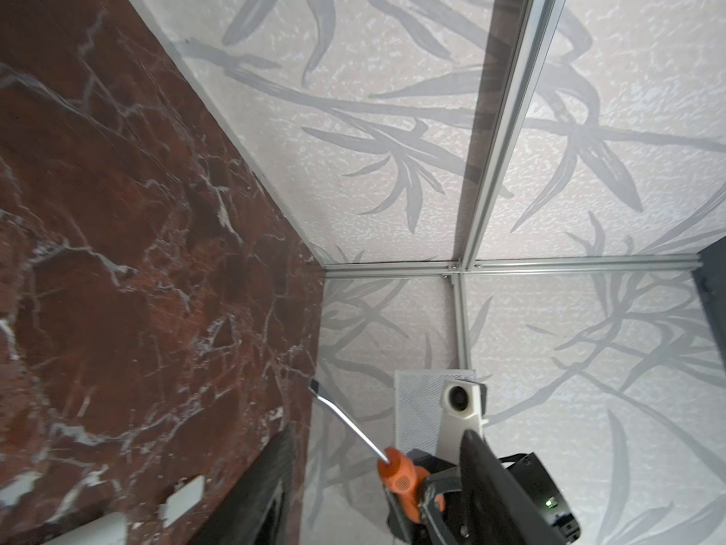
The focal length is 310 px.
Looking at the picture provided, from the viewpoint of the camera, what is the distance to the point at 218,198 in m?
0.41

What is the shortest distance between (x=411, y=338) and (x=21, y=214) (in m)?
0.73

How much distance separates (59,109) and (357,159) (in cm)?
36.9

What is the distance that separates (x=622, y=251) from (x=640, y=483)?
481 millimetres

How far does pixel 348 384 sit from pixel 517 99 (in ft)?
2.24

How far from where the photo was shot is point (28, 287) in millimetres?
219

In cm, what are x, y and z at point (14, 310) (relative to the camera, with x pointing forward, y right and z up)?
(21.1, -22.5, -2.3)

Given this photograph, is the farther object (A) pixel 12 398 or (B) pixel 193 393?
(B) pixel 193 393

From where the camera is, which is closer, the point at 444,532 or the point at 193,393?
the point at 444,532

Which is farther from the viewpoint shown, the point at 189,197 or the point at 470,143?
the point at 470,143

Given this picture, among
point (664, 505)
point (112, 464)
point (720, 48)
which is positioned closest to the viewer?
point (112, 464)

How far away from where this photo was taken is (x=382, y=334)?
2.770 feet

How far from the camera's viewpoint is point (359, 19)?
339 mm

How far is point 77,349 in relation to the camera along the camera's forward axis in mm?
249

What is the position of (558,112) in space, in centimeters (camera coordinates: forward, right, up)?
(42.3, 27.4, 20.9)

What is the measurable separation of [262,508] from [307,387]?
67.4 centimetres

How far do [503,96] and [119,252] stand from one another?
435 millimetres

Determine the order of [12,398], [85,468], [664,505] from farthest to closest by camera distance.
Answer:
[664,505], [85,468], [12,398]

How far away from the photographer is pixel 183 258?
35.5cm

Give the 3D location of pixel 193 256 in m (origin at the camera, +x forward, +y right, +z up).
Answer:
(0.369, -0.195, 0.018)

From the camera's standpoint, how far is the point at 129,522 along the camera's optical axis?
28.8 cm

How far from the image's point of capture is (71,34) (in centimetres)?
24.7

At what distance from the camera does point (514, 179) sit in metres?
0.55
